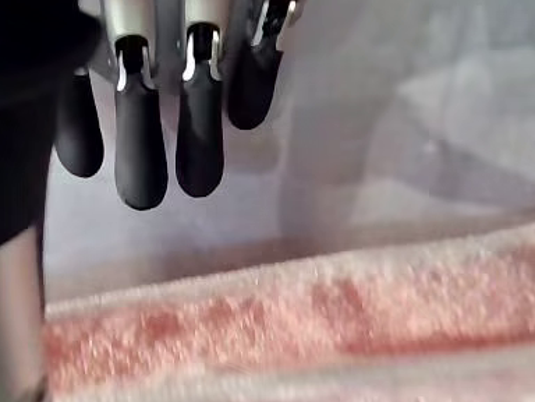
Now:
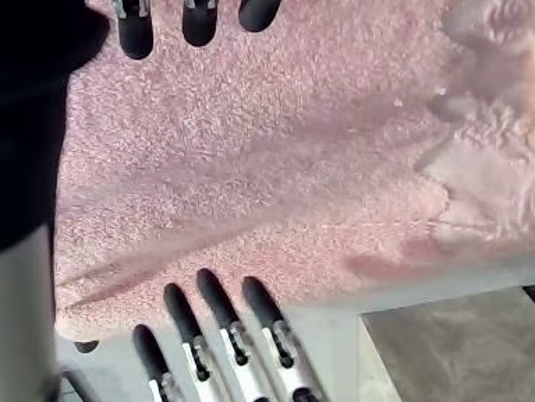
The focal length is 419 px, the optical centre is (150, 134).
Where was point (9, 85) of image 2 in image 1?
on the gripper
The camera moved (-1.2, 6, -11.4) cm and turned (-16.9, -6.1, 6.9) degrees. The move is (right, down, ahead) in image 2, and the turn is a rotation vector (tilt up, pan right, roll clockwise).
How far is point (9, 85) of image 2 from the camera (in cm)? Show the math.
In image 1: it moves with the camera, so can't triangulate
Estimated depth: about 5.6 cm
